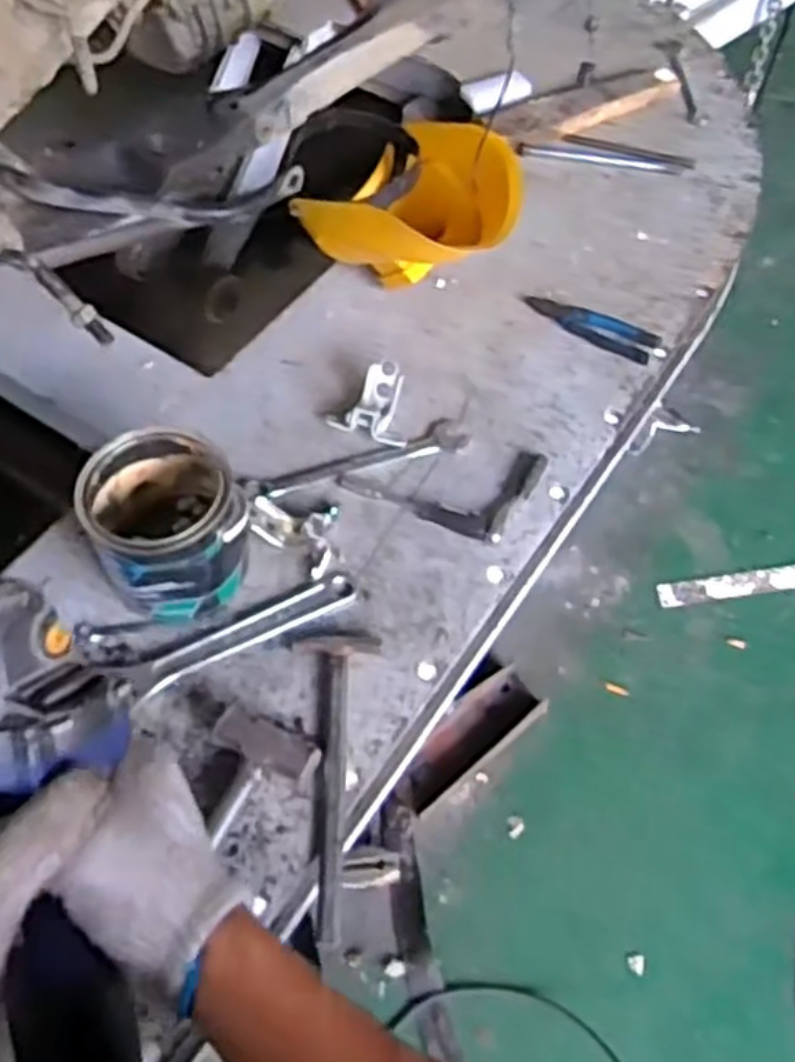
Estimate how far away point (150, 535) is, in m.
0.96
